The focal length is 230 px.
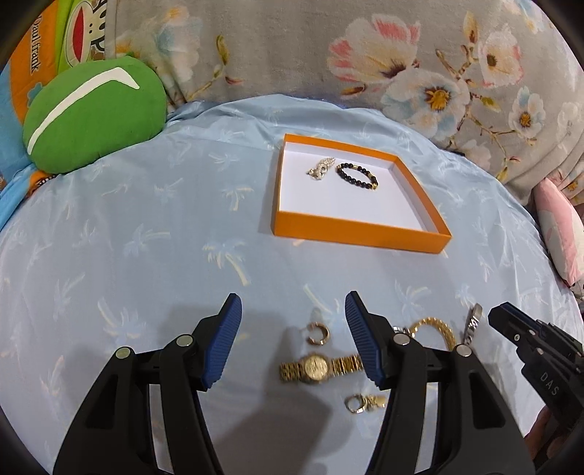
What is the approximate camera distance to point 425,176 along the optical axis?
367mm

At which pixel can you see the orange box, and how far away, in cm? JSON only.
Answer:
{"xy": [358, 238], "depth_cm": 21.8}

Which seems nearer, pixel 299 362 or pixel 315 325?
pixel 299 362

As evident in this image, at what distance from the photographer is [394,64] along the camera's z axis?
0.320 meters

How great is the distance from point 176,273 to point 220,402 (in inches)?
4.30

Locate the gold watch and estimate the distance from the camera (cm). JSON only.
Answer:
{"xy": [318, 367], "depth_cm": 13.1}

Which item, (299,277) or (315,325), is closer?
(315,325)

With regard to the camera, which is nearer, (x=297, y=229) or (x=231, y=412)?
(x=231, y=412)

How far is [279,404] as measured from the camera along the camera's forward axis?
0.371 feet

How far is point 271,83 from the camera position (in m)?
0.395

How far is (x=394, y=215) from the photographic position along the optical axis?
27.9 centimetres

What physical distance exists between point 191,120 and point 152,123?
8.6 cm

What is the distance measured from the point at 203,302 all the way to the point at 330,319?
0.098 m

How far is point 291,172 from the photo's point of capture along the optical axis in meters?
0.308

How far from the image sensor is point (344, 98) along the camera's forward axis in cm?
41.1

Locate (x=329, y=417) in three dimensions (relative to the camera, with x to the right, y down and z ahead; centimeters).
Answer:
(2.4, 11.7, 10.9)

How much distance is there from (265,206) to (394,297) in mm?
164

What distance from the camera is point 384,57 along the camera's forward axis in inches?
12.28

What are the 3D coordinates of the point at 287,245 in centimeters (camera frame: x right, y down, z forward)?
(-0.4, 0.8, 21.2)
